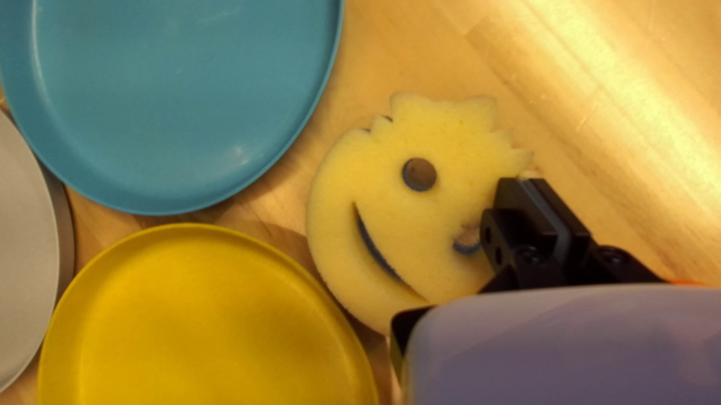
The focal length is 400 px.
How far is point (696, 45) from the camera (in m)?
0.21
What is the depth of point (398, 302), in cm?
16.6
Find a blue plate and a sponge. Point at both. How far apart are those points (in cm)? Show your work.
Blue plate: at (172, 90), depth ≈ 27.6 cm
Sponge: at (397, 218), depth ≈ 16.3 cm
Offset across the image ≈ 16.8 cm
Depth offset = 27.6 - 16.3 = 11.3 cm
Straight-line distance = sqrt(offset across the image^2 + depth offset^2) = sqrt(16.8^2 + 11.3^2) = 20.2 cm
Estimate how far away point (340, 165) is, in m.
0.17
